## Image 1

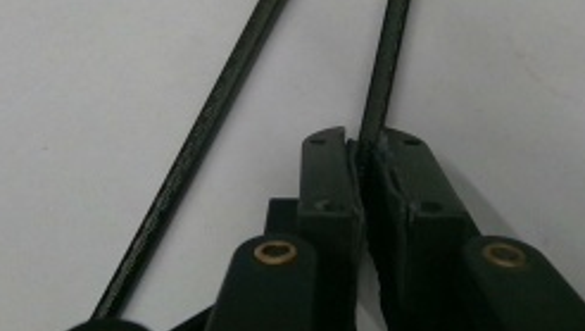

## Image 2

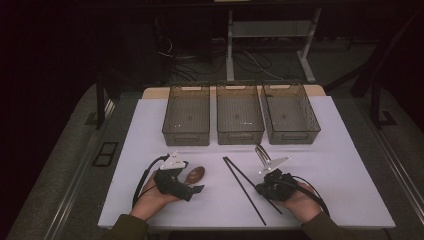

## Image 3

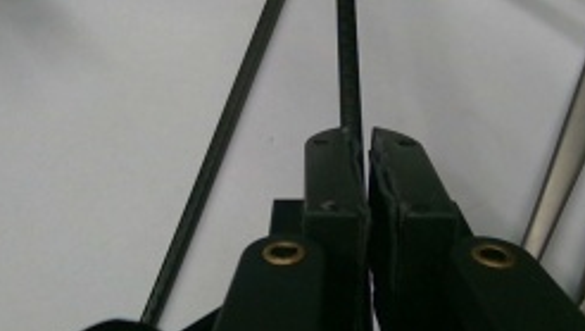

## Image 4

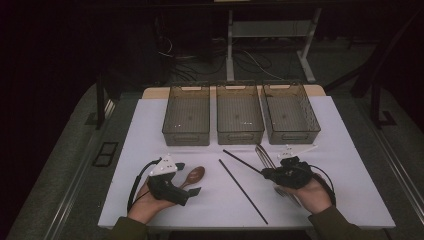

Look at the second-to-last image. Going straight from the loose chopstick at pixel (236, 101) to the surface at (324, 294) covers 13.9 cm.
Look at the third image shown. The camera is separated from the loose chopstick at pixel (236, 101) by 19.6 cm.
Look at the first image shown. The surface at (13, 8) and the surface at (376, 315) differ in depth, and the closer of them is the surface at (376, 315).
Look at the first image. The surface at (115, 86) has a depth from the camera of 12.2 cm.
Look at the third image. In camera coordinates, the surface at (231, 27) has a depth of 21.1 cm.
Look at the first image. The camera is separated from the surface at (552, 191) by 10.7 cm.
